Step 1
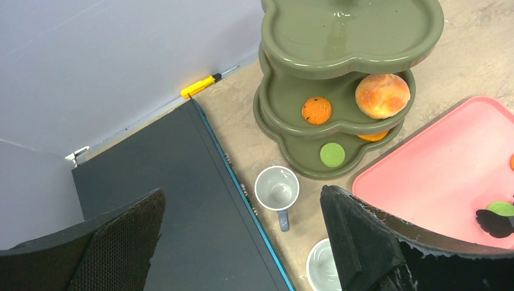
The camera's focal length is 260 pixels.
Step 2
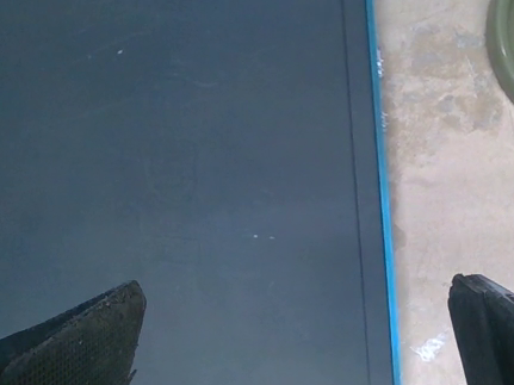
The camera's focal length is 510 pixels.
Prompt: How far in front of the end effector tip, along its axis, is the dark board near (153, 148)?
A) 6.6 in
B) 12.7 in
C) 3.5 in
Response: A

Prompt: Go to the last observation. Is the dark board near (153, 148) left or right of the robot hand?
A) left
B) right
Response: A

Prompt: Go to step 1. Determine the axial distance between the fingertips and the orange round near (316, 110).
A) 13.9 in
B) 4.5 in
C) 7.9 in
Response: C

